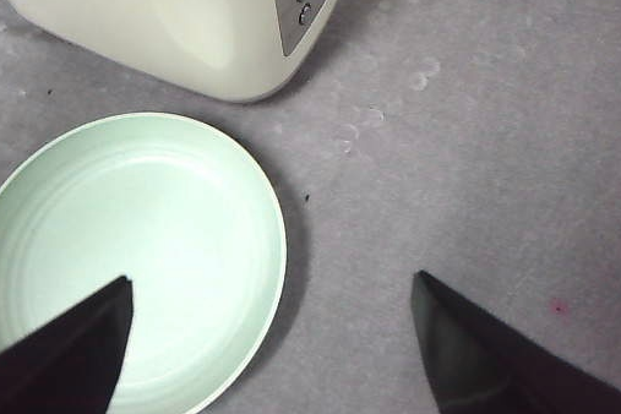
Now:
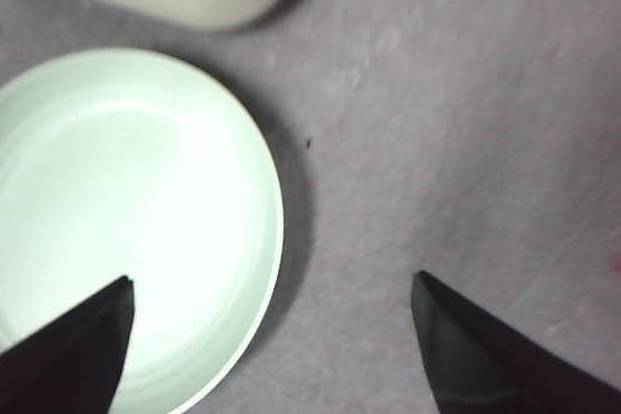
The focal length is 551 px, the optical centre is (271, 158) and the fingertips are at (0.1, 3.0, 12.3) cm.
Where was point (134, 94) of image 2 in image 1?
[164, 150]
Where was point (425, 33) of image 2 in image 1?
[404, 115]
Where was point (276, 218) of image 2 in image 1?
[280, 253]
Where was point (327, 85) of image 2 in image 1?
[324, 151]
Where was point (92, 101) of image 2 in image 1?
[128, 153]
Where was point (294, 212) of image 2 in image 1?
[293, 253]
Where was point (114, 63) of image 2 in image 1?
[149, 122]
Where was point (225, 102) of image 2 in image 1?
[242, 157]
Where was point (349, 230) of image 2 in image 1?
[339, 271]
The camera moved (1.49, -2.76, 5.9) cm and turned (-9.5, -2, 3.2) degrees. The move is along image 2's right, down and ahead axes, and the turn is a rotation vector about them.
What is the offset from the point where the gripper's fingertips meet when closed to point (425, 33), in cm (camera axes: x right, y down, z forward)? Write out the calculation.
Match in image 1: (404, 115)
Lens distortion: small
Without the rotation = (404, 115) rotated by (9.5, 2, -3.2) degrees = (423, 12)
Shift in y = 12 - 33 = -21 px
Pixels from centre = 12 - 158 = -146 px
Depth = (focal length * move down - pixels from centre * move ahead) / shift = (551 * (-2.76) - (-146) * 5.9) / (-21) = (-1520.76 - (-861.4)) / (-21) = -659.36 / (-21) = 31.4 cm
Right of the camera = (x - centre x) * depth / focal length = (425 - 271) * 31.4 / 551 = 8.8 cm
Down from the camera = (y - centre y) * depth / focal length = (33 - 158) * 31.4 / 551 = -7.1 cm
Offset = (right, down, depth) - fingertips = (8.8, -7.1, 31.4) - (0.1, 3.0, 12.3) = (8.7, -10.1, 19.1) cm
Between the fingers? no
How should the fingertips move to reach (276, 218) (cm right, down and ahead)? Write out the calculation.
Match in image 1: (280, 253)
Lens distortion: small
Without the rotation = (280, 253) rotated by (9.5, 2, -3.2) degrees = (302, 160)
Shift in y = 160 - 218 = -58 px
Pixels from centre = 160 - 158 = 2 px
Depth = (focal length * move down - pixels from centre * move ahead) / shift = (551 * (-2.76) - 2 * 5.9) / (-58) = (-1520.76 - 11.8) / (-58) = -1532.56 / (-58) = 26.4 cm
Right of the camera = (x - centre x) * depth / focal length = (276 - 271) * 26.4 / 551 = 0.2 cm
Down from the camera = (y - centre y) * depth / focal length = (218 - 158) * 26.4 / 551 = 2.9 cm
Offset = (right, down, depth) - fingertips = (0.2, 2.9, 26.4) - (0.1, 3.0, 12.3) = (0.1, -0.1, 14.1) cm
Between the fingers? no
